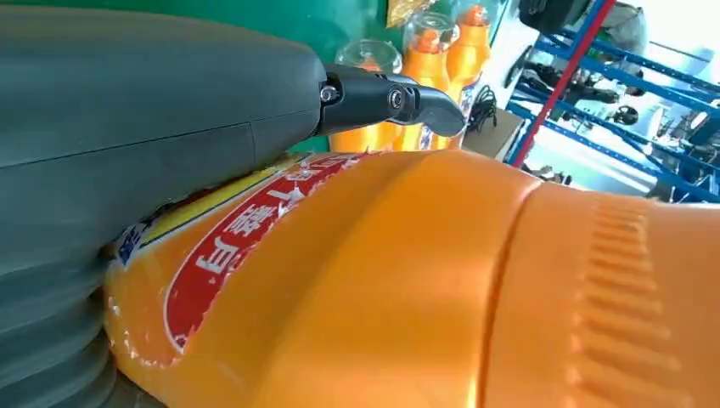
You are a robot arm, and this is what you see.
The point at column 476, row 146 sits ninety-nine centimetres from the camera.
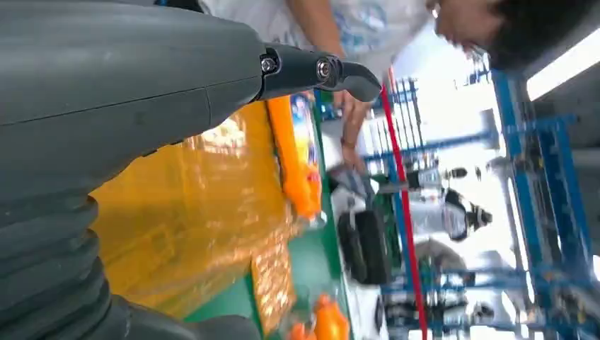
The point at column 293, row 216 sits sixty-two centimetres from the camera.
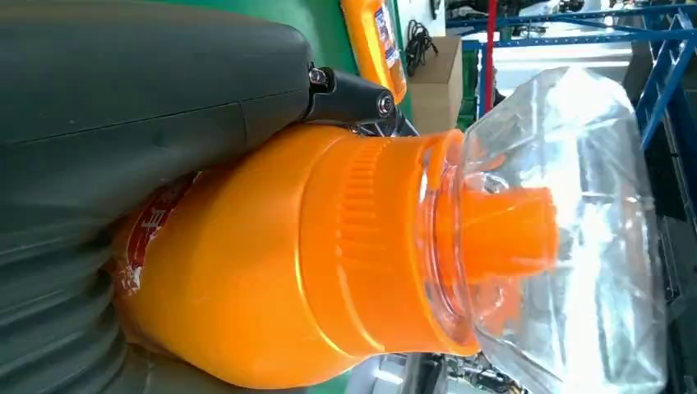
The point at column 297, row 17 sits forty-six centimetres from the camera.
